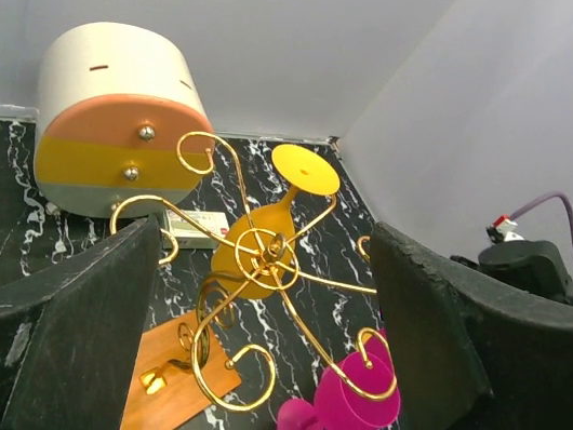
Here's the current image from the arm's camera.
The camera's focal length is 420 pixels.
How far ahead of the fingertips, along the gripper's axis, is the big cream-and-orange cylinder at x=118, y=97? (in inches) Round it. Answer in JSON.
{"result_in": 12}
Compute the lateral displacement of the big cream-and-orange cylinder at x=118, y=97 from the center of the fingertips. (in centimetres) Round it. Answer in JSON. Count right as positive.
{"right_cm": -17}
